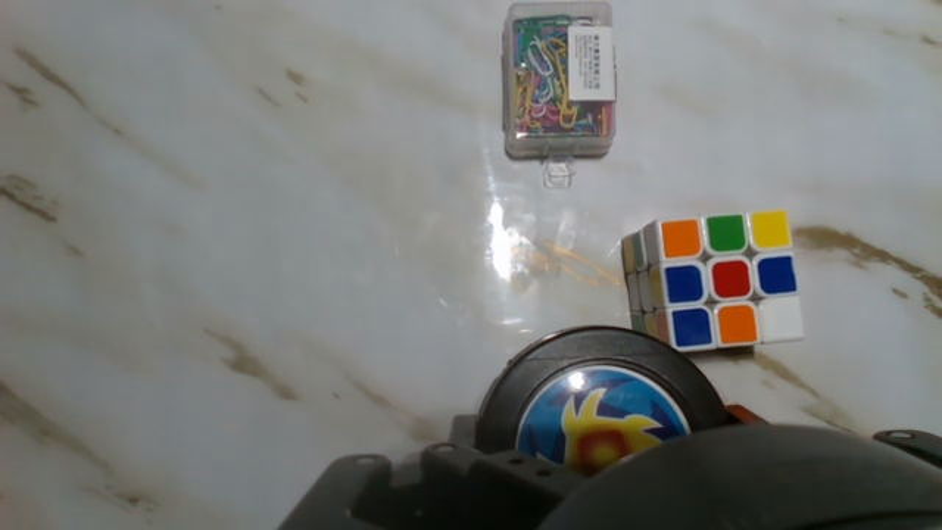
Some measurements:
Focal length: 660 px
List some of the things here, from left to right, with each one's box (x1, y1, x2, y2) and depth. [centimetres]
1. clear plastic paperclip box: [503, 3, 617, 159]; 31.3 cm
2. rubik's cube: [623, 211, 804, 352]; 26.9 cm

